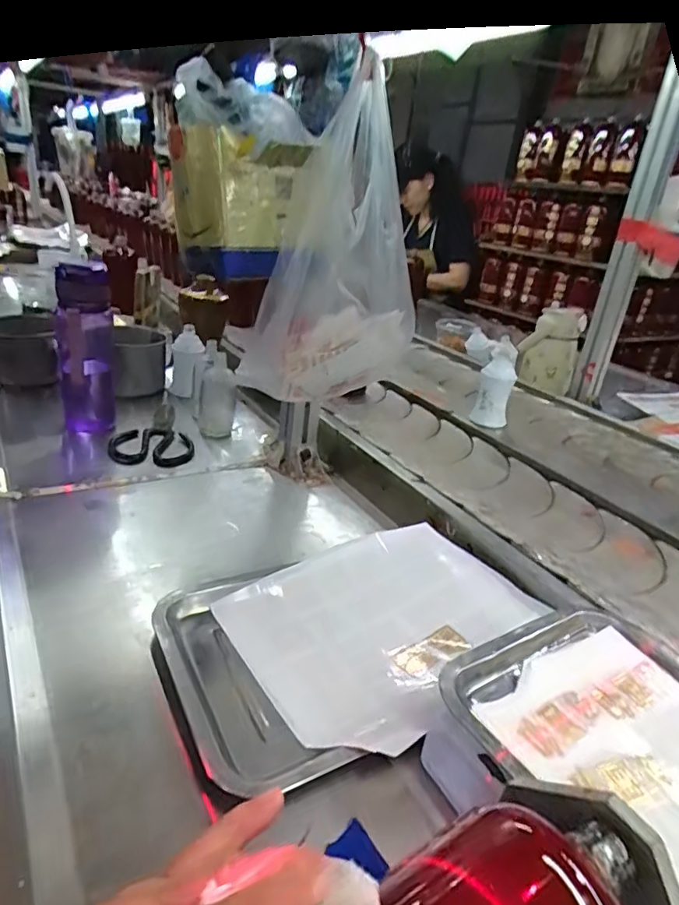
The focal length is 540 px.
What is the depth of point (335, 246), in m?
0.52
